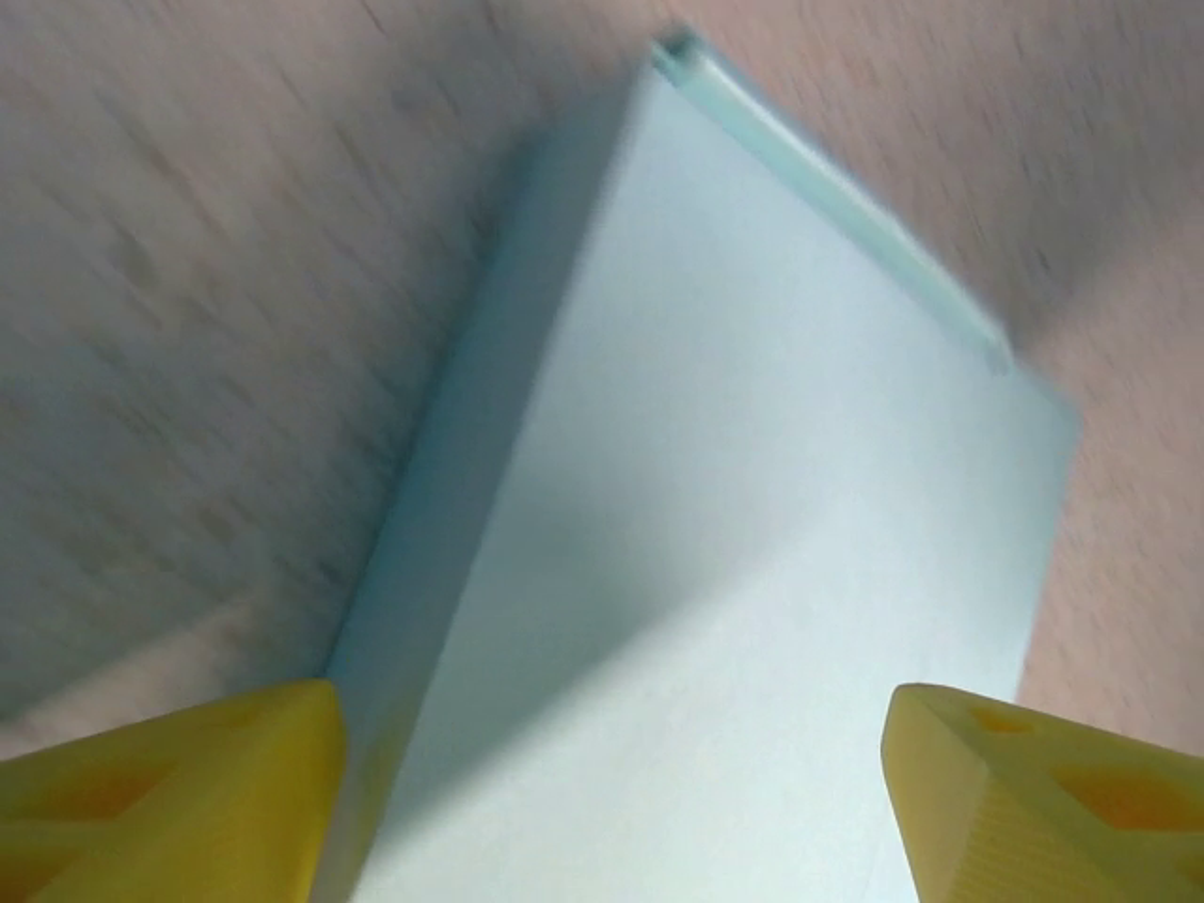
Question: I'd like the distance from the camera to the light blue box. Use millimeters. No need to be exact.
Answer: 113 millimetres

